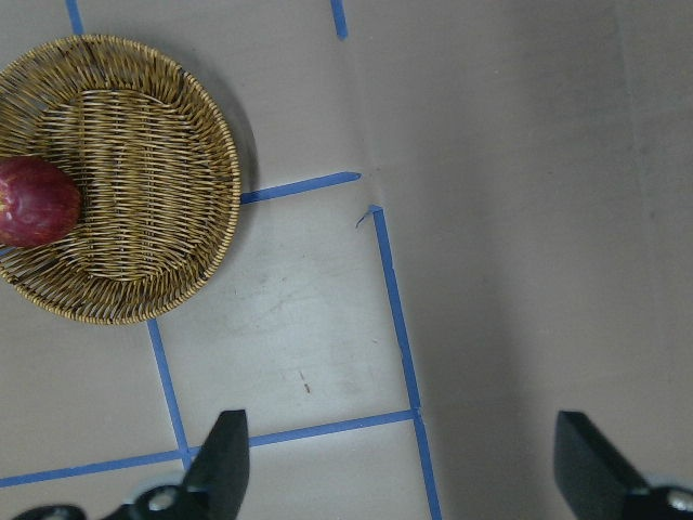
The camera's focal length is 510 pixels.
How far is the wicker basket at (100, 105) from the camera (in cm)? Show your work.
True size ≈ 24.1 cm
Edges: (120, 38), (120, 323)
Apparent size = 323 - 38 = 285 px
Depth = focal length * true size / apparent size = 510 * 24.1 / 285 = 43.1 cm
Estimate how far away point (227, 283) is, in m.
0.476
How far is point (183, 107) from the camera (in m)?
0.443
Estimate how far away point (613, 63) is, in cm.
43.5
